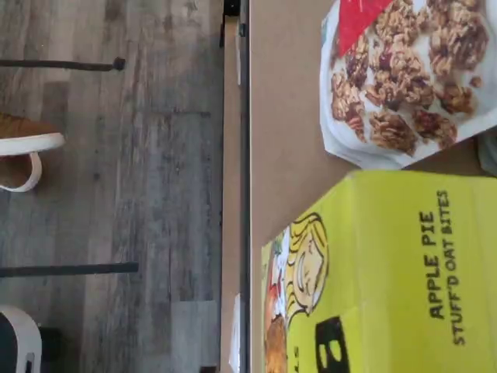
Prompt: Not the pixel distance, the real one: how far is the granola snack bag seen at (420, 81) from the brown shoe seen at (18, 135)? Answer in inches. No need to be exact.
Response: 31

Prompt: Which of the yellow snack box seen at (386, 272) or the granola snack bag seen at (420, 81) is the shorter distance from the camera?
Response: yellow snack box

